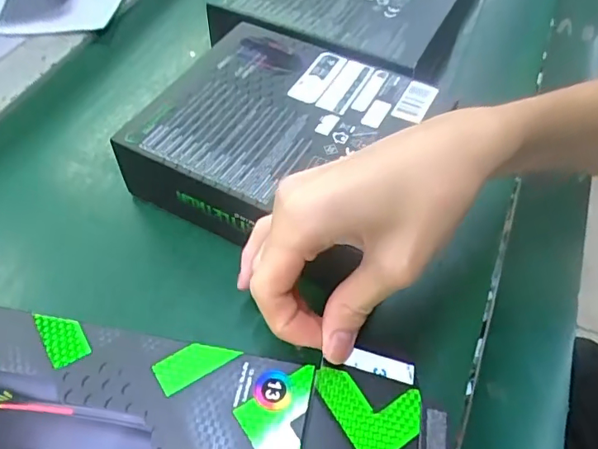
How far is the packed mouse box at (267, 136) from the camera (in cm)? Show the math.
Edge pixels: (110, 140), (438, 91)
Actual span: about 22.7 cm
Span in pixels = sqrt((438 - 110)^2 + (140 - 91)^2) = 332 px
Focal length: about 510 px
Distance from the camera = focal length * actual span / span in pixels = 510 * 22.7 / 332 = 34.9 cm
